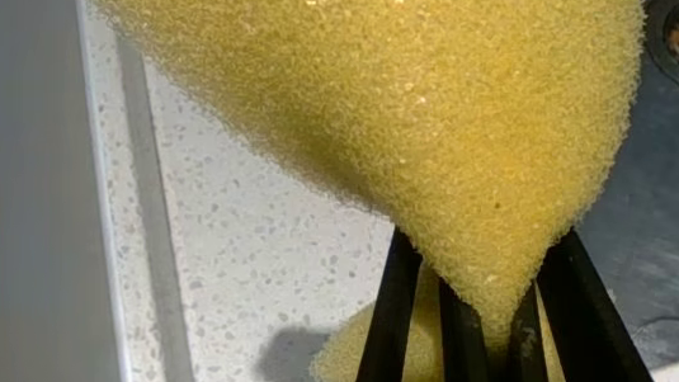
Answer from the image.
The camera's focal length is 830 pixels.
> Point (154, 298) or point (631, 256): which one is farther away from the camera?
point (631, 256)
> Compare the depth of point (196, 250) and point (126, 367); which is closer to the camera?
point (126, 367)
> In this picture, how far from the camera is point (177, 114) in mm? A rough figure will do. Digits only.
409
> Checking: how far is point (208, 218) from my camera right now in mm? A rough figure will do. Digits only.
382
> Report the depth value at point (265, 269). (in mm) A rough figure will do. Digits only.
367
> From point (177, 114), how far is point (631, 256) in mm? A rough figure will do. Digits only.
262
